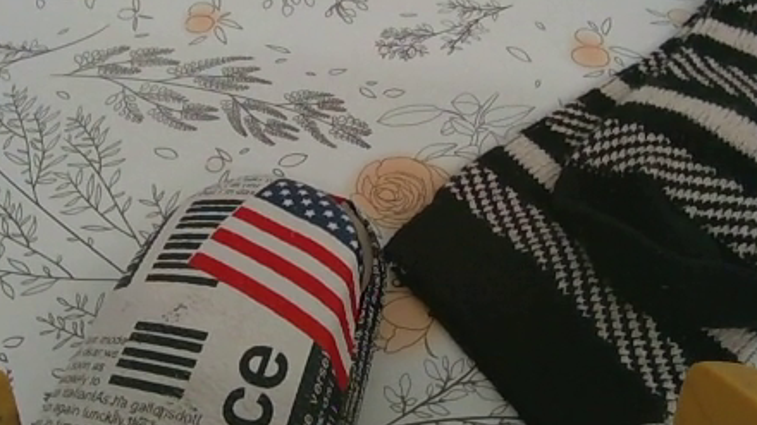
How close are the fingertips to the black-and-white striped sock at [649, 236], distance-wise? The black-and-white striped sock at [649, 236] is located 11.3 cm from the end effector's fingertips.
You're trying to reach the printed flag-pattern pouch at [219, 391]. Move left or right? With respect to the fingers, the printed flag-pattern pouch at [219, 391] is located on the left.
What advance is still needed to bring the fingertips level with the printed flag-pattern pouch at [219, 391]? Along the gripper's pointing direction, the printed flag-pattern pouch at [219, 391] lies ahead of the fingertips by 2.8 cm.
